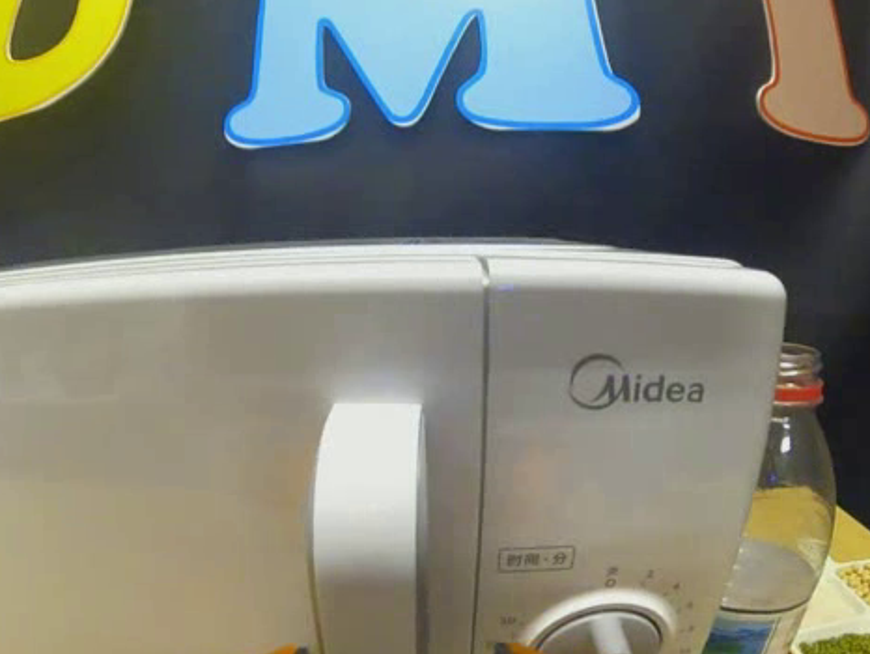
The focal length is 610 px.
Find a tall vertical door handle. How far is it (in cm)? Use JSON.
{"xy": [370, 595], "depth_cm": 10.8}
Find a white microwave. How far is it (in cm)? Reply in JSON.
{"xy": [245, 501], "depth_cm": 13.0}
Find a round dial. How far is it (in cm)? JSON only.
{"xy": [603, 636], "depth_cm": 14.0}
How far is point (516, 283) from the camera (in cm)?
11.4
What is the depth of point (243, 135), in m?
0.467
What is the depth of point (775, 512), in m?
0.170
